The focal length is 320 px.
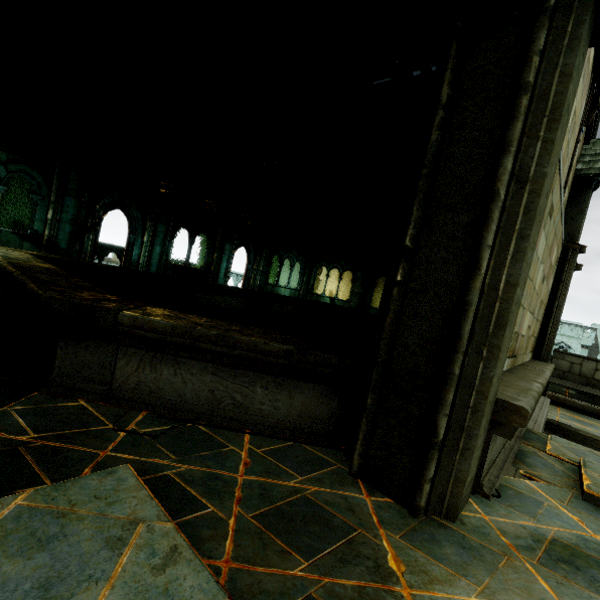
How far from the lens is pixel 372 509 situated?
7.32 feet

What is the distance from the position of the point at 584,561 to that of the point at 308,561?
6.54 ft

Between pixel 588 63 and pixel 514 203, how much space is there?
8279 mm

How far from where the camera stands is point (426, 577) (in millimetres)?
1754

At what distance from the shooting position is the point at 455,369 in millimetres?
2181

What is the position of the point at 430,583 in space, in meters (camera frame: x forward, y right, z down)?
(1.72, 0.70, 1.52)

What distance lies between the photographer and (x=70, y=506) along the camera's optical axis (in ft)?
5.09

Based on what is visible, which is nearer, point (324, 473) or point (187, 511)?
point (187, 511)

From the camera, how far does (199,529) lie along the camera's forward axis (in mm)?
1730

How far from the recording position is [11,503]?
149 centimetres

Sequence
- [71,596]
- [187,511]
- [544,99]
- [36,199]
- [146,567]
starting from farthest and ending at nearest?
[36,199] > [544,99] > [187,511] > [146,567] > [71,596]

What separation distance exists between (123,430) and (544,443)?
17.2 feet

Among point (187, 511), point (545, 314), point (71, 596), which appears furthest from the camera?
point (545, 314)

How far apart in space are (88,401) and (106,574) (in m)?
1.90

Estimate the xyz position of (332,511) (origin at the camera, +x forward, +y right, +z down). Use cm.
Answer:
(211, 21, 140)

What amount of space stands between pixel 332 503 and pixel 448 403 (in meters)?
1.05

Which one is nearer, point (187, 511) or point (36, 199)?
point (187, 511)

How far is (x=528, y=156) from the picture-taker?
2193mm

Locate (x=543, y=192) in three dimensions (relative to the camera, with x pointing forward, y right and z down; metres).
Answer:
(2.24, 1.67, -0.73)

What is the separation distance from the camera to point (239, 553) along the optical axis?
1.64 metres

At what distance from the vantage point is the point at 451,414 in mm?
2245

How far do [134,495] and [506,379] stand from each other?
4.01 m

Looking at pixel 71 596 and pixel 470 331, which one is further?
pixel 470 331
